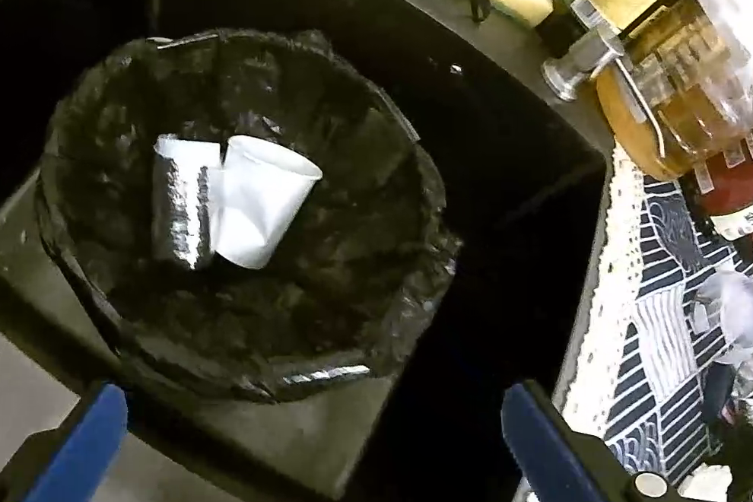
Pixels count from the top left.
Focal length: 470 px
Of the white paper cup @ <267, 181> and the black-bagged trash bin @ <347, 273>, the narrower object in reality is the white paper cup.
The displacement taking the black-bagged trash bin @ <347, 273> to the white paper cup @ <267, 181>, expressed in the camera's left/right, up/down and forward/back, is 5.9 centimetres to the left, 6.8 centimetres up and 0.3 centimetres back.
